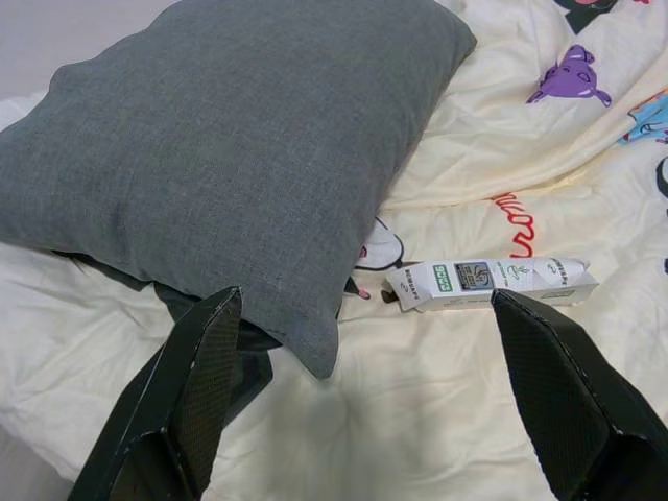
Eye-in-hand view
The point at (x=486, y=475) appears at a camera distance of 273 mm.
The point at (x=204, y=53) is at a depth of 298 mm.
Measured in 3D, the distance from the point at (x=204, y=53) to the point at (x=237, y=438) is 260 mm.
The depth gap between the point at (x=443, y=396) and the farther point at (x=537, y=188) is 126 mm.
